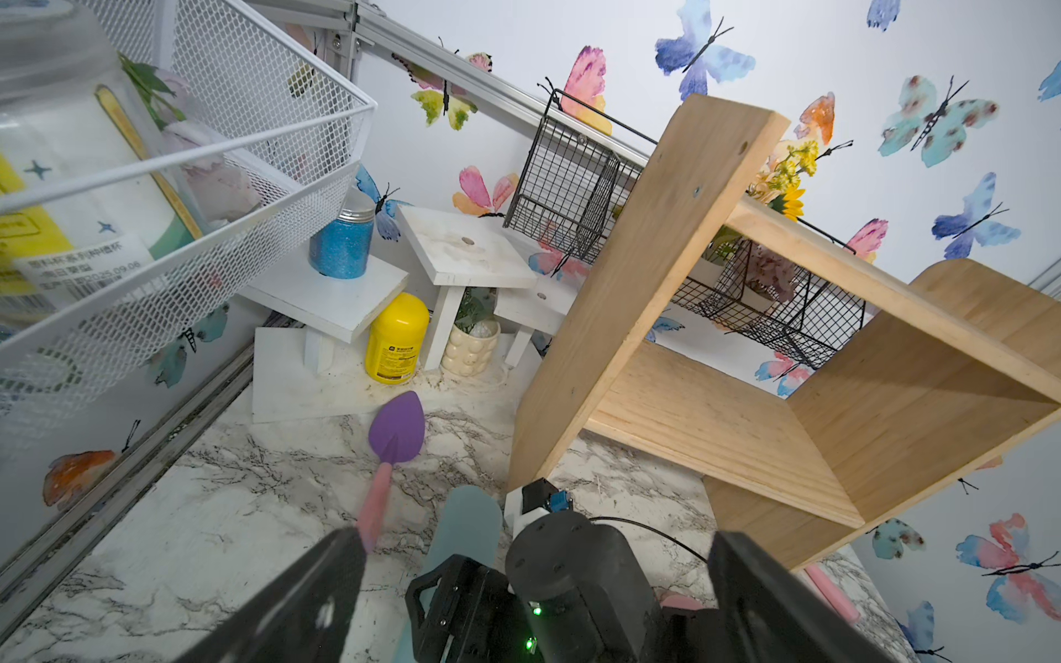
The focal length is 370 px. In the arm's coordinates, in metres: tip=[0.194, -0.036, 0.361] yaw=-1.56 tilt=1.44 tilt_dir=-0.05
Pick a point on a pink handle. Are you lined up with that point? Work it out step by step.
Pink handle: at (370, 519)
Going straight down, the gripper lands: below the image
Offset right in the image ≈ -0.047 m
Offset up in the image ≈ 0.171 m
Image right, in the arm's axes = (cos(yaw), sin(yaw)) = (cos(-1.56), sin(-1.56)) = (0.011, -1.000)
Image up, in the arm's axes = (-sin(yaw), cos(yaw)) = (1.000, 0.011)
Move = offset right × image right + offset up × image up = -0.047 × (0.011, -1.000) + 0.171 × (1.000, 0.011) = (0.170, 0.049) m
New position = tip + move = (0.194, -0.036) + (0.170, 0.049) = (0.364, 0.013) m
Length of the move = √(0.170² + 0.049²) = 0.177 m
Lined up (within 0.02 m)? 0.177 ≥ 0.02, so no
